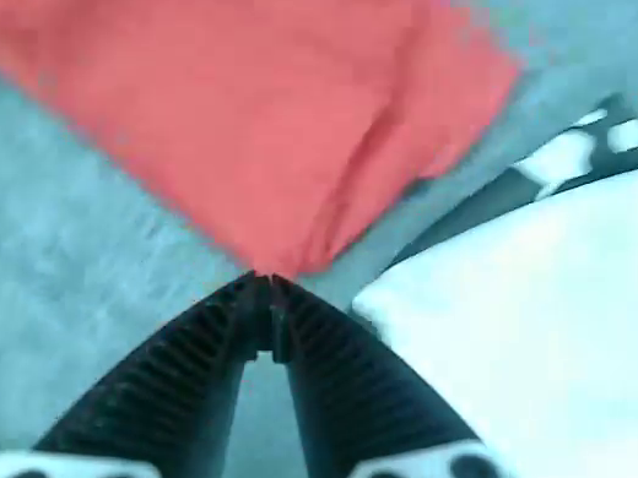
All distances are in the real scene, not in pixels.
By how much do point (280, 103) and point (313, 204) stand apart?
3.8 centimetres

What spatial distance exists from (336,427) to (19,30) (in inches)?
6.69

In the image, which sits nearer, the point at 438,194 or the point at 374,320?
the point at 374,320

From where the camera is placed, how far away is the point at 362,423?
0.297ft

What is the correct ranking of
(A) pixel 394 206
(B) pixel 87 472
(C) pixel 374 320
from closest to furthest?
(B) pixel 87 472 → (C) pixel 374 320 → (A) pixel 394 206

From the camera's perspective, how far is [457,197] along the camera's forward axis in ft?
0.75

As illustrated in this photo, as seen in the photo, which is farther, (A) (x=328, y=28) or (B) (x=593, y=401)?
(B) (x=593, y=401)

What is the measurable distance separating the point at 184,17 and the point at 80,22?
3.5cm

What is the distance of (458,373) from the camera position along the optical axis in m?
0.21

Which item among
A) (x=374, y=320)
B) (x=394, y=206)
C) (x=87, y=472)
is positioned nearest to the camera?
(x=87, y=472)

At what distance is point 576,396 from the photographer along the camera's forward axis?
228mm

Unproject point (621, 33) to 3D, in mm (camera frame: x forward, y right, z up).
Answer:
(212, 115, 78)

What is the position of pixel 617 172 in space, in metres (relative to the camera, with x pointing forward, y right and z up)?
(0.214, 0.113, 0.025)

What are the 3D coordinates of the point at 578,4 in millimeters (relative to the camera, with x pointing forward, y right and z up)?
(205, 95, 87)

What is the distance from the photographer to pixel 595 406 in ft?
0.76

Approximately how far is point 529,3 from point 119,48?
0.482 feet

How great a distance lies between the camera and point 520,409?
22.3 cm

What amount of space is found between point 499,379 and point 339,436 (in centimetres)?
14.3

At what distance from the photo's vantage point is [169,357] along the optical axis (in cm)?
10.4

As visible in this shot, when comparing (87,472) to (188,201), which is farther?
(188,201)

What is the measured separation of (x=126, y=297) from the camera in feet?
0.74

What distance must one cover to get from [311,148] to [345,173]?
15mm

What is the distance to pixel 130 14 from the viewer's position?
0.18 m
